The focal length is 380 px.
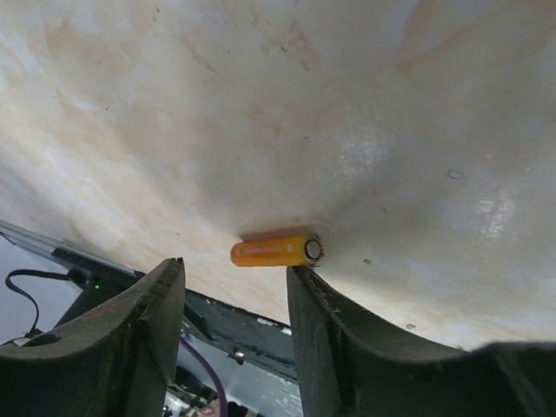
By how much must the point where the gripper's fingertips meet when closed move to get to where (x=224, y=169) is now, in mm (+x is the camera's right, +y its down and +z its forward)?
(0, -34, -27)

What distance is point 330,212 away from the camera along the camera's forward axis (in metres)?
0.113

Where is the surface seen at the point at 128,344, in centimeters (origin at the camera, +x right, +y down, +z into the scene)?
(-3.0, 2.7, 7.2)

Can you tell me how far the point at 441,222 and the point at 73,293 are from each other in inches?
27.20

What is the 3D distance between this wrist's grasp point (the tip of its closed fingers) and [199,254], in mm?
53

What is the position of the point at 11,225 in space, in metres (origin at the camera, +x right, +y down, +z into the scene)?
(-0.321, 0.020, 0.423)

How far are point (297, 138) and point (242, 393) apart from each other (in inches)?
21.03

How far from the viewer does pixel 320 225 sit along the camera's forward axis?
0.121 meters

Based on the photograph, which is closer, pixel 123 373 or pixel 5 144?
pixel 123 373

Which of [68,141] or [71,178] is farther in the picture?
[71,178]

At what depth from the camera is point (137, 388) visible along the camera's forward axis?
7.9 centimetres

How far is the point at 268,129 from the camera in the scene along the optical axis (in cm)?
9.7

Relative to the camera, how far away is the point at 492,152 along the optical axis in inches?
2.93

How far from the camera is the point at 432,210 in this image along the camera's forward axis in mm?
94

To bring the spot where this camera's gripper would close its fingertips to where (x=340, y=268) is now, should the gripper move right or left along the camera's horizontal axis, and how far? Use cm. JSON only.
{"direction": "right", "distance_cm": 4.0}

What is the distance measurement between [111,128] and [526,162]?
123 mm

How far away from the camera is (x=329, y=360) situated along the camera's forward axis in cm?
7.9

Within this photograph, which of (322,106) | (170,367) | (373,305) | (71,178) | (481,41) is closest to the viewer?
(481,41)

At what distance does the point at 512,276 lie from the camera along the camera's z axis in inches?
3.93

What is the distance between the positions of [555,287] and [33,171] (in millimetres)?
250

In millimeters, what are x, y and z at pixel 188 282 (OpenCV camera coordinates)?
(-60, 50, 247)

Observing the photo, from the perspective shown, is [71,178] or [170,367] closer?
[170,367]

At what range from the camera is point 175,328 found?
0.124 meters

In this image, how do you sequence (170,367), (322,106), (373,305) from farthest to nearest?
(373,305), (170,367), (322,106)

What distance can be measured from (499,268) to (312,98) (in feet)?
0.211

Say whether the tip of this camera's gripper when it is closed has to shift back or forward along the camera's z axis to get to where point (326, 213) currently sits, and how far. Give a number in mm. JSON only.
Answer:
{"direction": "back", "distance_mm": 34}

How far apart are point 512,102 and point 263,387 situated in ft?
1.351
